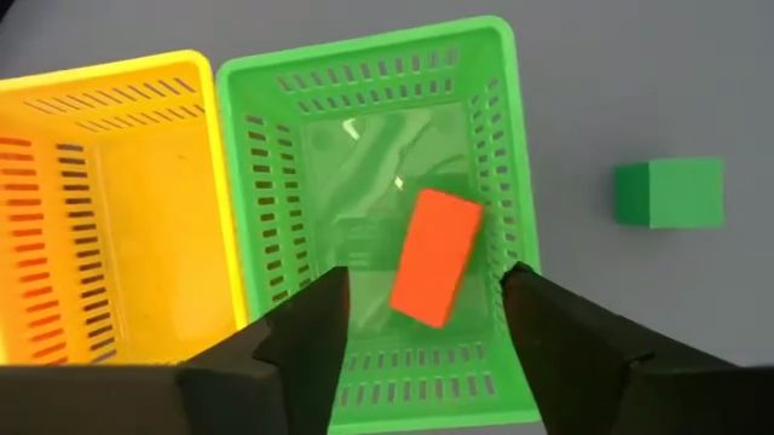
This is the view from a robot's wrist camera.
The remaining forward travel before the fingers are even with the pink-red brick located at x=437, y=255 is 7 centimeters.
